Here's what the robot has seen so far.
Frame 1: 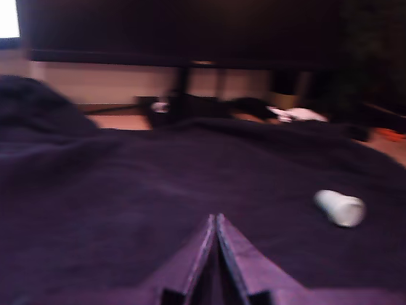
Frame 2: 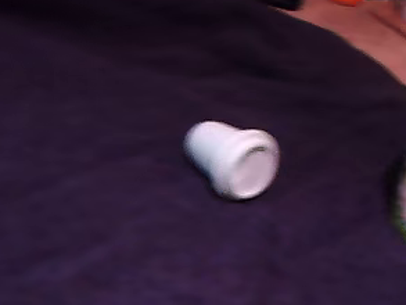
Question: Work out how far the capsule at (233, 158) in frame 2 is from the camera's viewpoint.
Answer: 11.9 inches

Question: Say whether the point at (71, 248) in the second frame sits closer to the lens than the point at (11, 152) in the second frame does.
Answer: Yes

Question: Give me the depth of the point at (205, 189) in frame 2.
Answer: 12.5 inches

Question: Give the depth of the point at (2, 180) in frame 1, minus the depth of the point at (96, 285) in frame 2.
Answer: 3.6 inches

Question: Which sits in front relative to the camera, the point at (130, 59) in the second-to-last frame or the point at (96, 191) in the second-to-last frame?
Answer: The point at (96, 191) in the second-to-last frame

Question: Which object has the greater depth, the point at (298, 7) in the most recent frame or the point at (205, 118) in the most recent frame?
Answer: The point at (298, 7) in the most recent frame

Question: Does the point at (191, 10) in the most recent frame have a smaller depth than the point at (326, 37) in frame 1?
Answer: Yes

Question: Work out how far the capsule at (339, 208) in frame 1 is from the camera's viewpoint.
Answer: 14.3 inches

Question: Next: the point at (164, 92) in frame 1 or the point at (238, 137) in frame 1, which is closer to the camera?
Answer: The point at (238, 137) in frame 1

